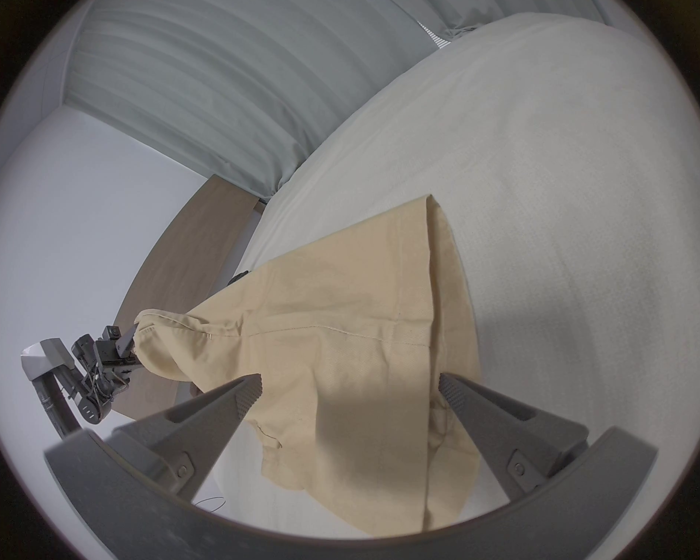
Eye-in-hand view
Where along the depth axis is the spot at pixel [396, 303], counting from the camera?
About 11 cm.
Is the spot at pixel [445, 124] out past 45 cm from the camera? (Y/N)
N.
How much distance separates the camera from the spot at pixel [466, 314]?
About 10 cm.
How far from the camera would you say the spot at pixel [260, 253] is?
About 62 cm.
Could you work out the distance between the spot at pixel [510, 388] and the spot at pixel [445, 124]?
About 28 cm.
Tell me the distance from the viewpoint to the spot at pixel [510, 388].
About 7 cm.
